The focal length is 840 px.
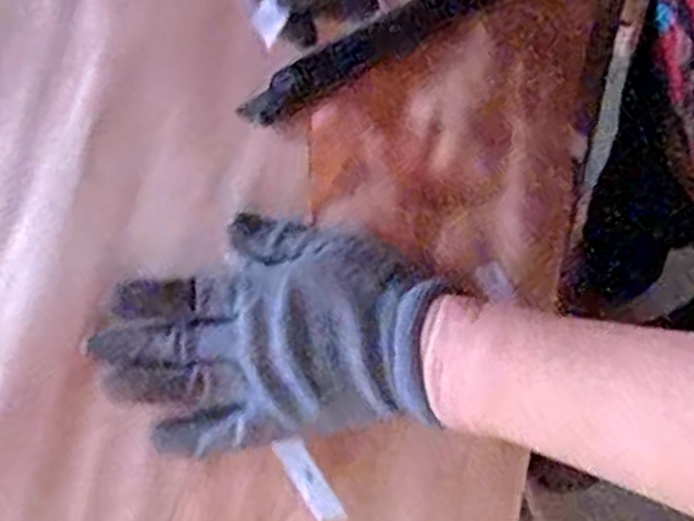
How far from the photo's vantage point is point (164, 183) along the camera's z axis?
17.31 inches

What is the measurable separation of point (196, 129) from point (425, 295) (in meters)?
0.15

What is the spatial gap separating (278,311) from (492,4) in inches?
8.21

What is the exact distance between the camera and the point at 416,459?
41.8 cm

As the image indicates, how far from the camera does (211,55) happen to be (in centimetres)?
45.2

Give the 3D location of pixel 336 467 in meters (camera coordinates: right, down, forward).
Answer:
(-0.005, 0.101, 0.412)

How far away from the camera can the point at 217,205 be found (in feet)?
1.42

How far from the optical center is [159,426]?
0.41 m

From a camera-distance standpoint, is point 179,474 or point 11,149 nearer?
point 179,474

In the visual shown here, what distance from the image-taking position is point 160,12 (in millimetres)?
458

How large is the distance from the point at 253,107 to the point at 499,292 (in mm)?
161

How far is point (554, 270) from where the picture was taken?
44.3cm

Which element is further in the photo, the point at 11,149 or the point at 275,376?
the point at 11,149

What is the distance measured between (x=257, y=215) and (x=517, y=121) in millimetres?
153

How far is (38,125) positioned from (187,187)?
3.42 inches

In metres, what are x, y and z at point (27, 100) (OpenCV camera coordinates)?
(-0.169, -0.085, 0.452)

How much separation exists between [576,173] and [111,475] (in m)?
0.29

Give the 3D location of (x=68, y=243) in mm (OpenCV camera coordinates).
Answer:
(-139, -9, 427)

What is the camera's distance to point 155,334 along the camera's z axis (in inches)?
16.12

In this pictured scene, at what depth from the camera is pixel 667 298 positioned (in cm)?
42.1
